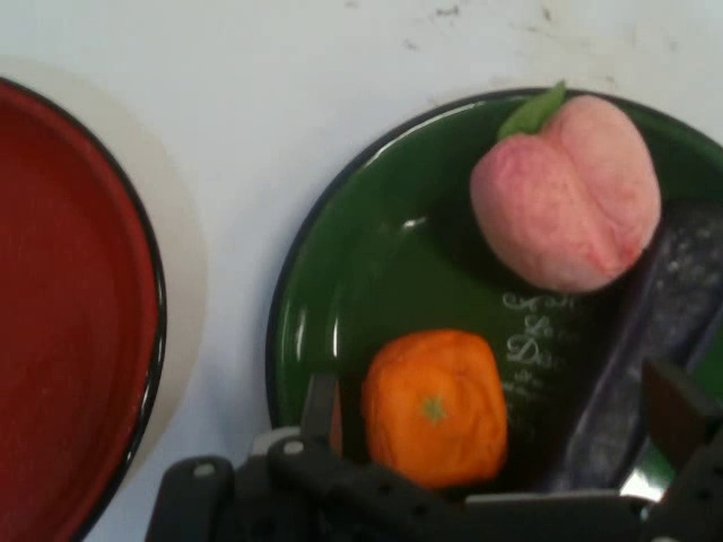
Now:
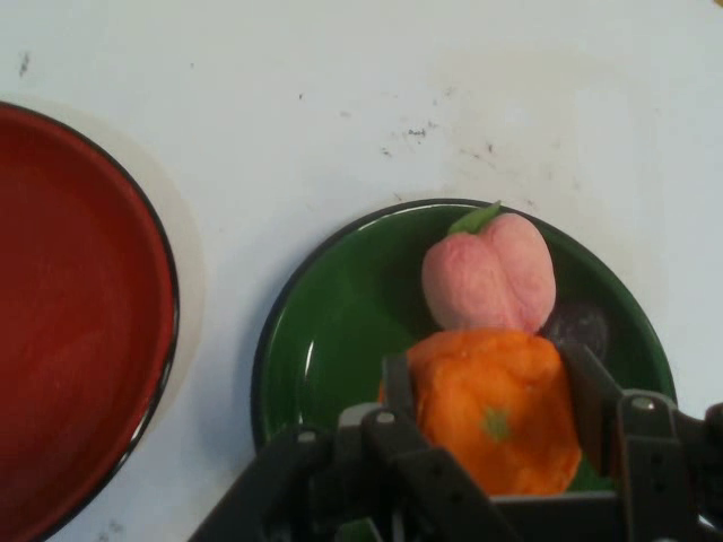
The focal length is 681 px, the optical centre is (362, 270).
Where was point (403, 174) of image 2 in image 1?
[436, 70]
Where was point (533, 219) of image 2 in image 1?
[616, 100]
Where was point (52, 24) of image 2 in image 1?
out of view
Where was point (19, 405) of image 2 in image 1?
[5, 427]
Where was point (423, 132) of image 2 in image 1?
[455, 10]
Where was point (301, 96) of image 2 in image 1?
out of view
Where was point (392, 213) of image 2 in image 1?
[422, 124]
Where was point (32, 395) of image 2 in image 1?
[17, 413]
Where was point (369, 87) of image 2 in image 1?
out of view
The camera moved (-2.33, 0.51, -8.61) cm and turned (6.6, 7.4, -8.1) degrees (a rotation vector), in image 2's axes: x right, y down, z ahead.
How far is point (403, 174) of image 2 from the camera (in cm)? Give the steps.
In image 1: (436, 70)
Lens distortion: small
Without the rotation = (436, 70) rotated by (-6.6, -7.4, 8.1) degrees = (368, 160)
Parallax in x = 368 - 403 = -35 px
Pixels from centre = 368 - 362 = 6 px
Depth = (focal length * move right - pixels from centre * move ahead) / parallax = (681 * (-2.33) - 6 * (-8.61)) / (-35) = (-1586.73 - (-51.66)) / (-35) = -1535.07 / (-35) = 43.9 cm
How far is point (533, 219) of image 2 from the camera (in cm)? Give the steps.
In image 1: (616, 100)
Lens distortion: small
Without the rotation = (616, 100) rotated by (-6.6, -7.4, 8.1) degrees = (531, 215)
Parallax in y = 215 - 219 = -4 px, too small to triangulate
Depth ≈ 39.9 cm
